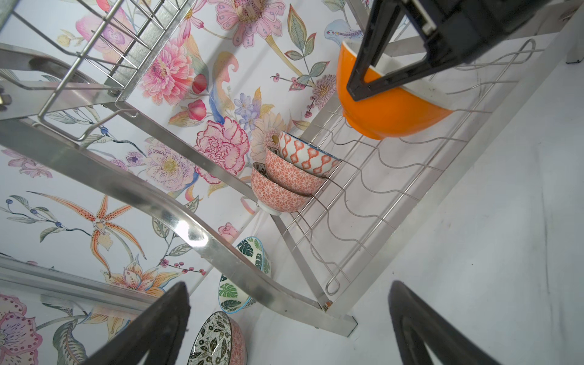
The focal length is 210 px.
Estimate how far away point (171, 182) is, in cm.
49.5
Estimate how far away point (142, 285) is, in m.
0.561
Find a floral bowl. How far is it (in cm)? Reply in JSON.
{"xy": [299, 152], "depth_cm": 30.8}
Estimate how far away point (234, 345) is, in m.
0.288
